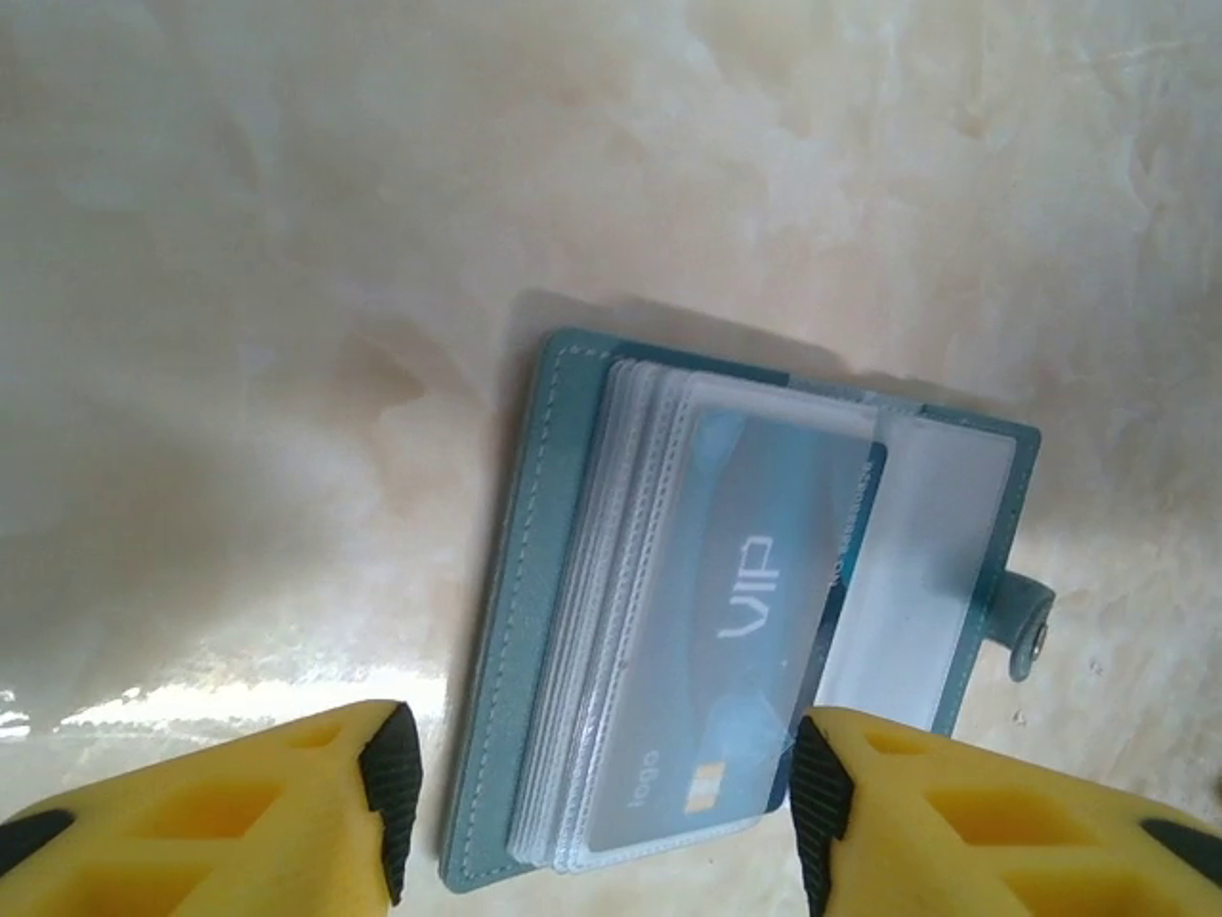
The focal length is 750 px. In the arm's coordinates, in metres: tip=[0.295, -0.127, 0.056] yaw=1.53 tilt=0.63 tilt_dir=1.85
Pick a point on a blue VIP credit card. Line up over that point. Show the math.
Blue VIP credit card: pixel (736, 621)
Where the gripper would land: (459, 608)
Offset right in the picture ≈ 0.048 m
Offset up in the picture ≈ -0.009 m
Picture right, in the arm's axes = (cos(yaw), sin(yaw)) = (cos(1.53), sin(1.53)) = (0.041, 0.999)
Picture up, in the arm's axes = (-sin(yaw), cos(yaw)) = (-0.999, 0.041)
Move = offset right * picture right + offset up * picture up = 0.048 * (0.041, 0.999) + (-0.009) * (-0.999, 0.041) = (0.011, 0.048) m
Goal = tip + move = (0.295, -0.127) + (0.011, 0.048) = (0.306, -0.079) m
Distance to move = sqrt(0.011^2 + 0.048^2) = 0.049 m
Lined up before the move (within 0.02 m)? 0.049 >= 0.02, so no
